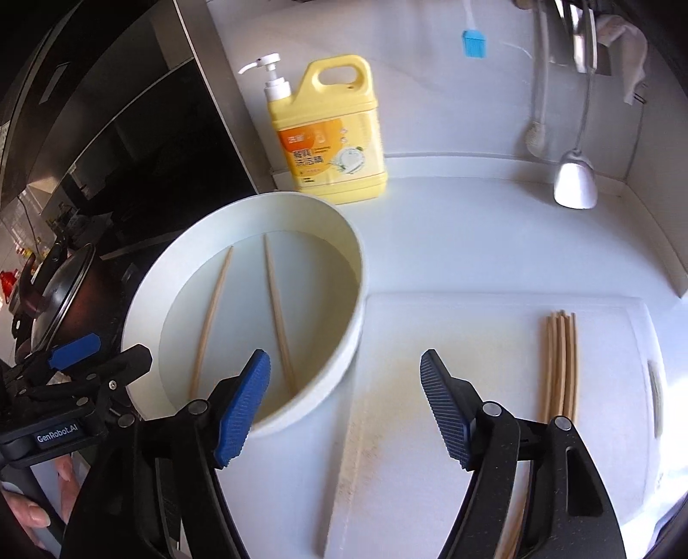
the spot at pixel (x=359, y=130) depth (from camera) (cm) = 28.7
depth reading for the spot at pixel (x=312, y=514) (cm) = 16.3
real distance the spot at pixel (x=218, y=406) to the spot at pixel (x=312, y=514) (cm) = 17.3
camera distance difference the spot at pixel (x=400, y=313) vs the spot at pixel (x=465, y=443) (cm) = 18.8
